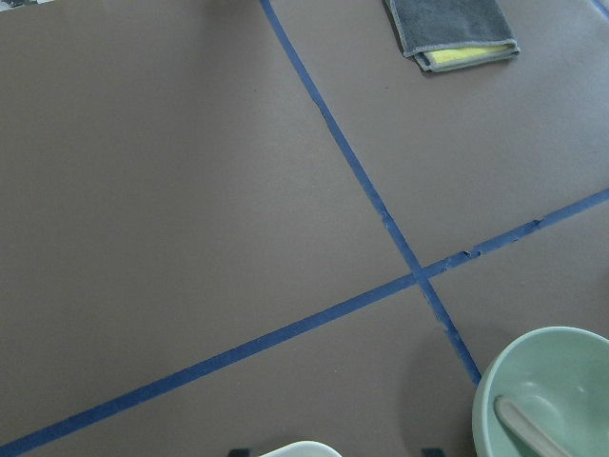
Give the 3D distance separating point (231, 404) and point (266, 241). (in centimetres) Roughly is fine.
13 centimetres.
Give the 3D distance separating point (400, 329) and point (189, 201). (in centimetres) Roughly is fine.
20 centimetres.
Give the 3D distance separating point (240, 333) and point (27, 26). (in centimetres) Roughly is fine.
37 centimetres.
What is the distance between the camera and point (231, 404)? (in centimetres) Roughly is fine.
31 centimetres.
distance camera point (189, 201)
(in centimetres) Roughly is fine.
37 centimetres.
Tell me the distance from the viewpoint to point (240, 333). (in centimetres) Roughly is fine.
33 centimetres.
